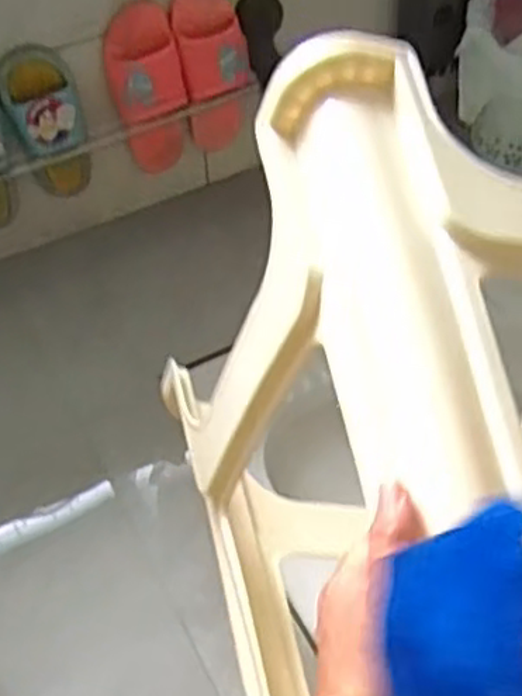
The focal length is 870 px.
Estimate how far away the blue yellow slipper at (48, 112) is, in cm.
106.9
